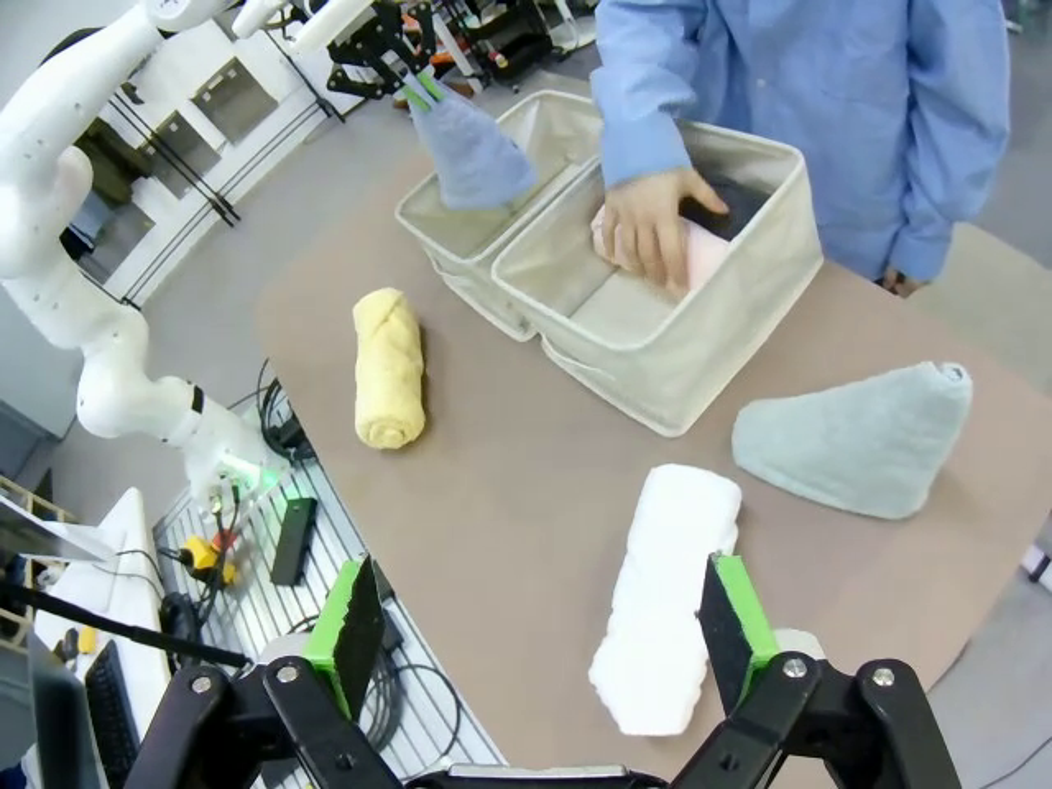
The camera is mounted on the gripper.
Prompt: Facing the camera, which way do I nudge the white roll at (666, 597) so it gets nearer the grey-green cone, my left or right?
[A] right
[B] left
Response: B

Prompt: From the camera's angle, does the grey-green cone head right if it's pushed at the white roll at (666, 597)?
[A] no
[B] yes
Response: A

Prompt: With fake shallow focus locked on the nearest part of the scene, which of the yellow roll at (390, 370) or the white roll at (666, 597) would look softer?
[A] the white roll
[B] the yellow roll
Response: B

